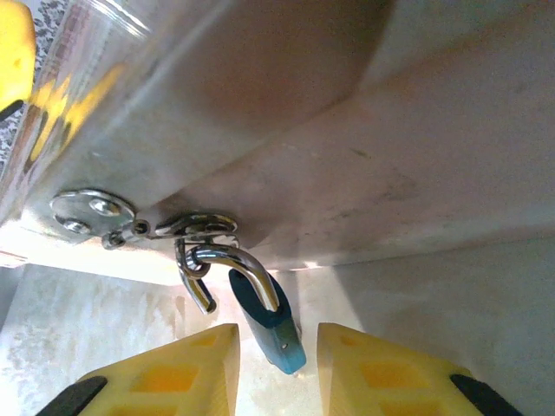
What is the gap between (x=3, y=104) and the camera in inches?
5.59

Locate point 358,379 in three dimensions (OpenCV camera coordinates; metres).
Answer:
(0.015, 0.031, 0.063)

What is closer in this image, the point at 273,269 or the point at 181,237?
the point at 181,237

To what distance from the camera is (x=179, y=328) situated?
0.168 m

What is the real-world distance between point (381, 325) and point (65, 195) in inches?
3.34

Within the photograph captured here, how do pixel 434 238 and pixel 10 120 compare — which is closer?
pixel 434 238

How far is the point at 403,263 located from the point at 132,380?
74 mm

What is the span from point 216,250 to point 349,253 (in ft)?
0.134

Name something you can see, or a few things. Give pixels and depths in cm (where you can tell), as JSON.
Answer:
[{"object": "blue padlock", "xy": [267, 328], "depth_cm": 9.4}, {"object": "tin wall", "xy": [347, 130]}, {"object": "hasp ring", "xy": [195, 227]}]

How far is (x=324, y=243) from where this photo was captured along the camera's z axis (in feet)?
0.316

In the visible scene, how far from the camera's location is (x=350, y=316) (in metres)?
0.104

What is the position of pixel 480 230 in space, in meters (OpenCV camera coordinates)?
(0.047, 0.004, 0.078)

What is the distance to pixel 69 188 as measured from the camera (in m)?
0.066

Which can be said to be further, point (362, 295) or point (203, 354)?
point (362, 295)

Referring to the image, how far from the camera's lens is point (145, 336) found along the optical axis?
192 millimetres

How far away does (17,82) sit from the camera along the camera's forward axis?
0.444 ft

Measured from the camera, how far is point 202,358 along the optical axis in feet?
0.234

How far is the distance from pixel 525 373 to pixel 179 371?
0.073m
